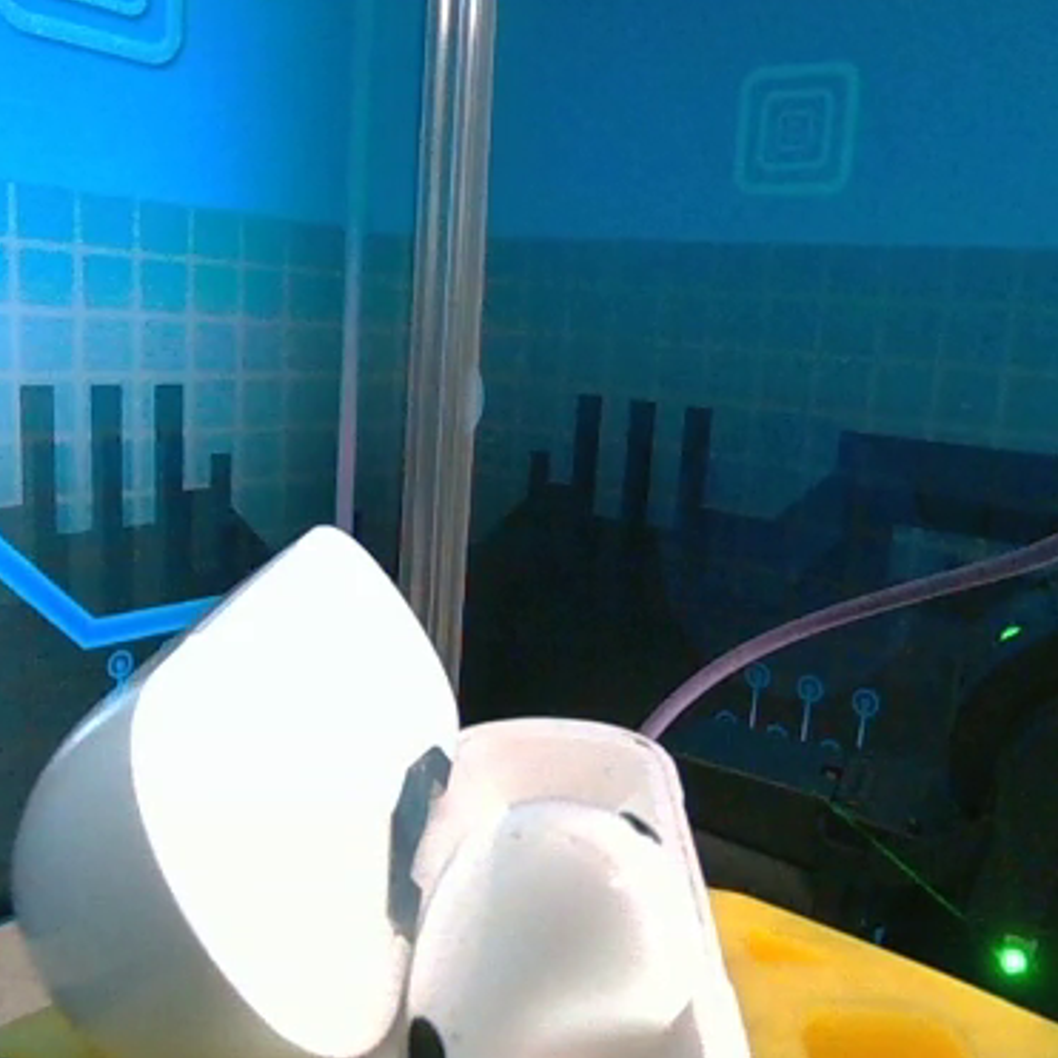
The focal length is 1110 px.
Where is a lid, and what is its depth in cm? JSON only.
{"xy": [229, 839], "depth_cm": 6.3}
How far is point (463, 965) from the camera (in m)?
0.07
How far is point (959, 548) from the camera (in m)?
0.65
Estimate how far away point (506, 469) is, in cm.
83.4
